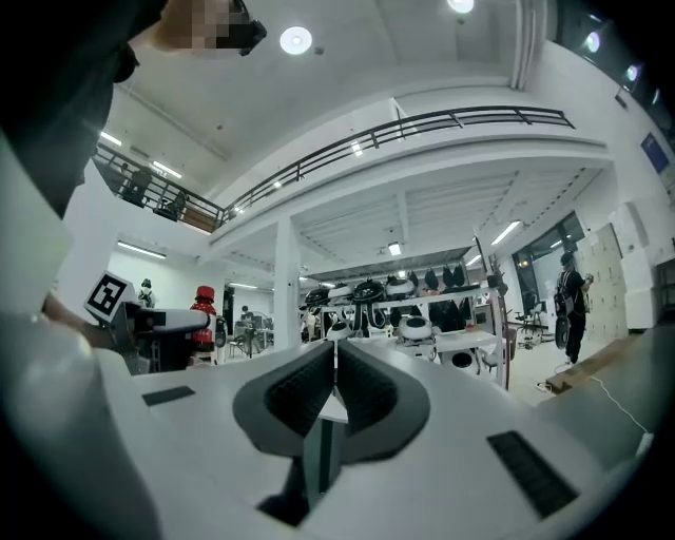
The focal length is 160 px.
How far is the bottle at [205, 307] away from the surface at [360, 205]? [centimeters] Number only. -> 234.0
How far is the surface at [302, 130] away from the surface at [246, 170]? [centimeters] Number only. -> 203.4
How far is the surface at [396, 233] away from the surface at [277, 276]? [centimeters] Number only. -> 244.3
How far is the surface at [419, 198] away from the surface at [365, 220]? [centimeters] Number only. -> 94.5
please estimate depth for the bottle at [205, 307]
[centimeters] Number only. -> 19.9
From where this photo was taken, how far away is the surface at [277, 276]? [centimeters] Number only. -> 182.0
